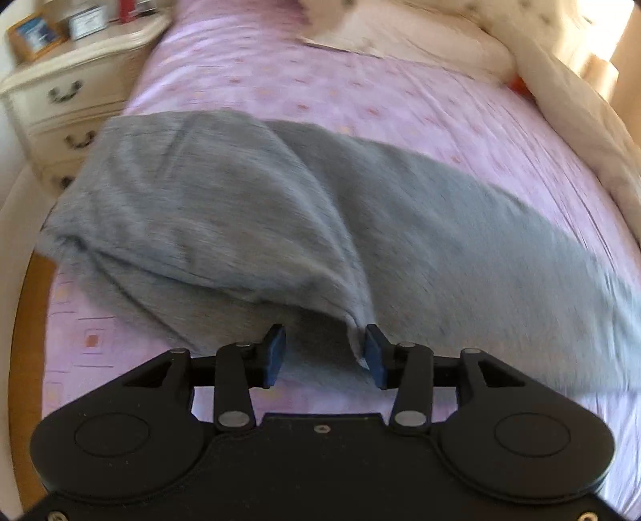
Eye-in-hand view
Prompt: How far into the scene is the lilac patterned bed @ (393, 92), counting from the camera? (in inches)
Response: 15.0 inches

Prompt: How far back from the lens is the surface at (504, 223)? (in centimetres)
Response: 24.5 centimetres

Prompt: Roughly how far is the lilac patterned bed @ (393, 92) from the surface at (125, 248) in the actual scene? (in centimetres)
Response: 39.9 centimetres

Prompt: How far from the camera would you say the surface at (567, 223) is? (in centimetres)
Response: 30.8 centimetres

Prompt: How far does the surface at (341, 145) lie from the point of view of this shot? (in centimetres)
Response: 23.4 centimetres

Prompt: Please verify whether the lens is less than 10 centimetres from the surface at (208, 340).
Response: no

